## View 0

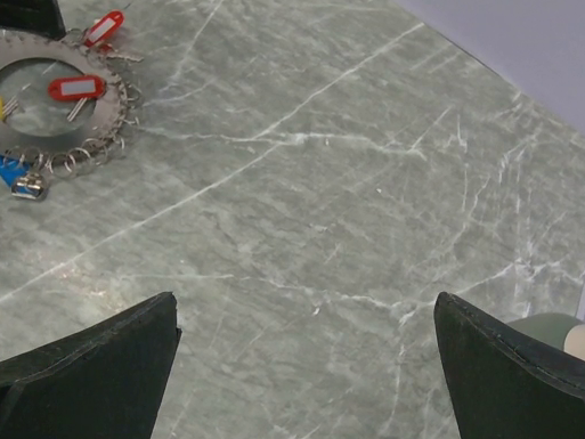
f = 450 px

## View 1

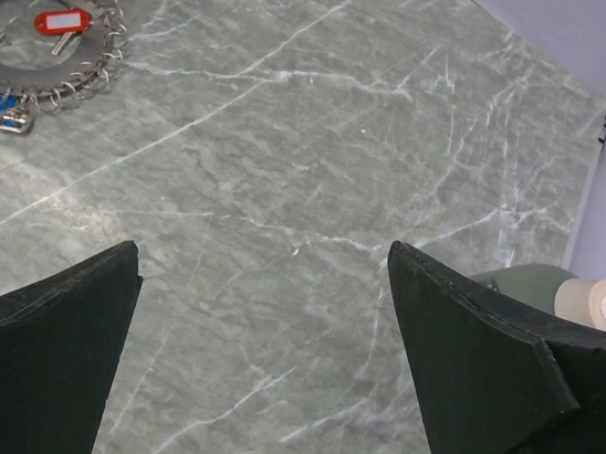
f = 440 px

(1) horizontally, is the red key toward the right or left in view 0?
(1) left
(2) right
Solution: (1)
